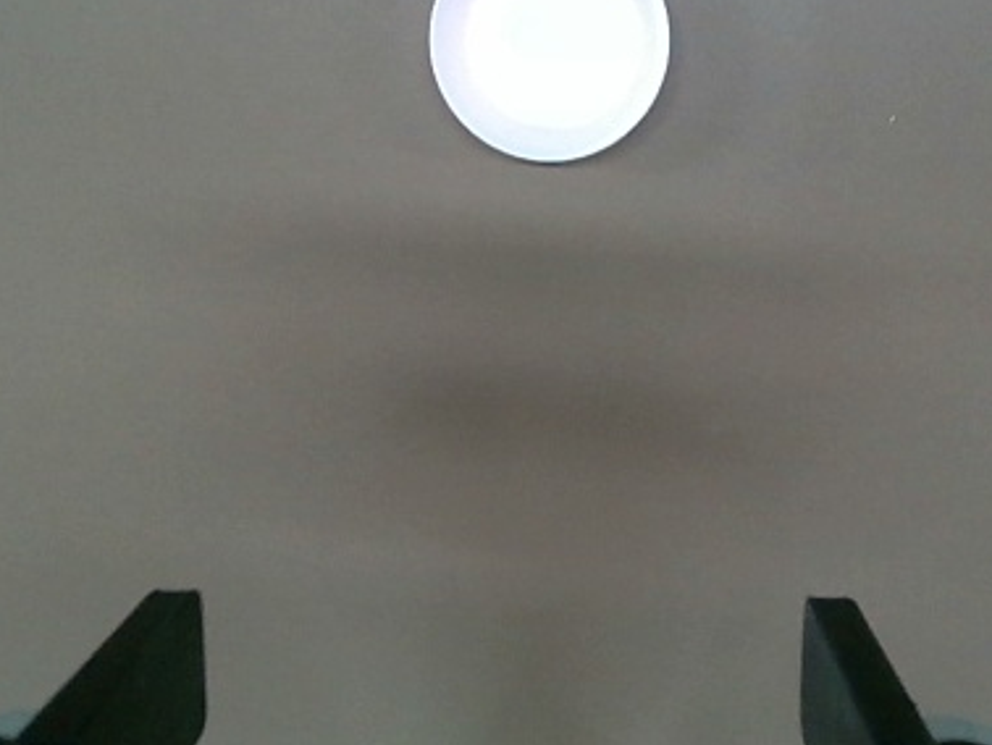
Teleop check — nudging the hand 0.71 m forward, would it still be short of the pink bowl at column 547, row 40? -> nope
Tell me whether the hand should shift up or down, as the wrist camera sees it, to point at the pink bowl at column 547, row 40. -> up
